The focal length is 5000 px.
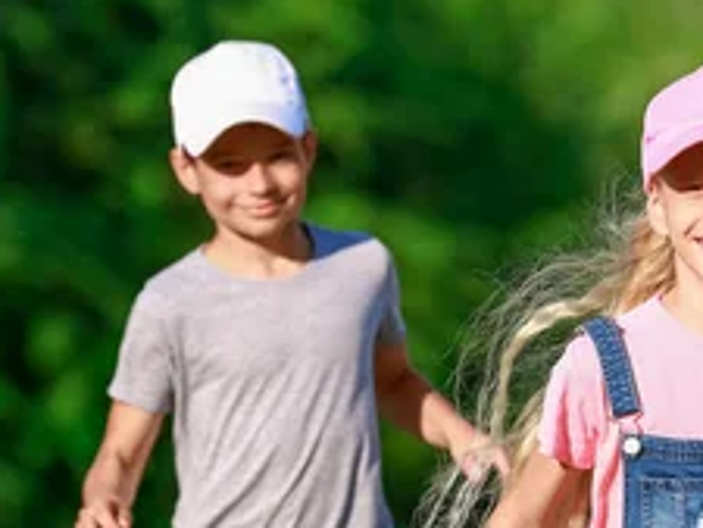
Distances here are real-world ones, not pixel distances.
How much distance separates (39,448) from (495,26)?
928 cm

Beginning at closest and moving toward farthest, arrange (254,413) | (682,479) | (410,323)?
(682,479) < (254,413) < (410,323)

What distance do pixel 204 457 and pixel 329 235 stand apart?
62 cm

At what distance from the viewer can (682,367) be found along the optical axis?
775 cm

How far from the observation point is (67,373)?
34.4 m

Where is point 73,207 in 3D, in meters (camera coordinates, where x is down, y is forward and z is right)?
(-0.41, 36.09, -2.01)

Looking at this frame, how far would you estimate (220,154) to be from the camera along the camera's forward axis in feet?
33.6

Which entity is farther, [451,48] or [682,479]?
[451,48]

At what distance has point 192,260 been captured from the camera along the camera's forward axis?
10.5m

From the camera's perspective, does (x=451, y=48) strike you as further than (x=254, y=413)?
Yes

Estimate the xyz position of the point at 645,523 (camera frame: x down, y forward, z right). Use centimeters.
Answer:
(40, 770, 45)

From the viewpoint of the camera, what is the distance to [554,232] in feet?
132

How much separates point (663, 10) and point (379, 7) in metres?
17.6

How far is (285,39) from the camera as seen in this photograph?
37724mm

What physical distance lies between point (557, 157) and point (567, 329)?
32.5 meters

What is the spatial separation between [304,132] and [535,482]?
264 centimetres

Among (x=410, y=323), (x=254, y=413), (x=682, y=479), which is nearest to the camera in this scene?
(x=682, y=479)

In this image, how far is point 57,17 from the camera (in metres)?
37.1

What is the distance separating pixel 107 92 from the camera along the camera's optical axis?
121 ft

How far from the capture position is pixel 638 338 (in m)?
7.84

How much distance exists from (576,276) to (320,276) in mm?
1712

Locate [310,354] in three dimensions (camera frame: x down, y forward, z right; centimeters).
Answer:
(19, 1020, -8)

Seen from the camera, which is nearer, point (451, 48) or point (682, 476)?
point (682, 476)
